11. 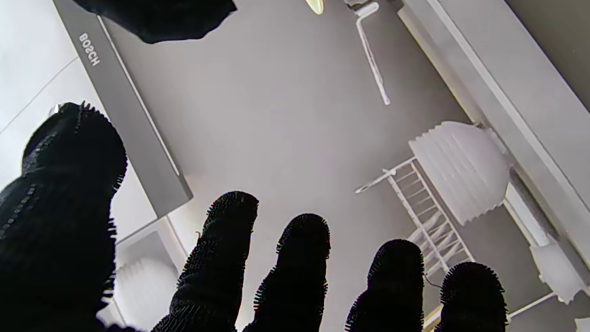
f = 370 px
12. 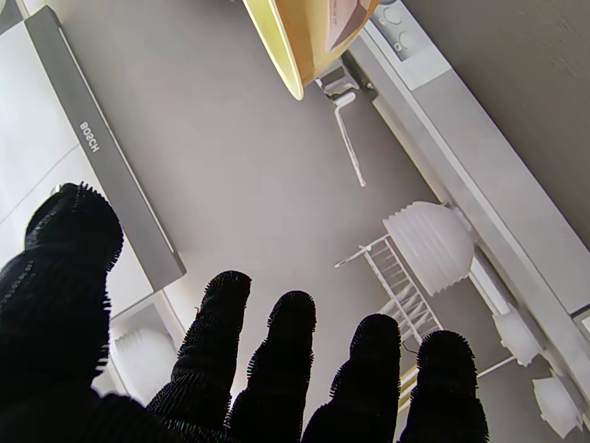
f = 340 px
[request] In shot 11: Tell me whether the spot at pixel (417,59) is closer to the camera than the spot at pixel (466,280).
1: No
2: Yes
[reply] 1
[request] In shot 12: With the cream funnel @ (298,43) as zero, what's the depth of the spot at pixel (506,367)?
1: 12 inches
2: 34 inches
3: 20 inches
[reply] 1
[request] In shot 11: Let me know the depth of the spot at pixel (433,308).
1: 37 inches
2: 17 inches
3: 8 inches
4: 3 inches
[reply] 2
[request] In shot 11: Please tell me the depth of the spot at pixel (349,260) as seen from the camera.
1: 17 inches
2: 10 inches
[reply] 1
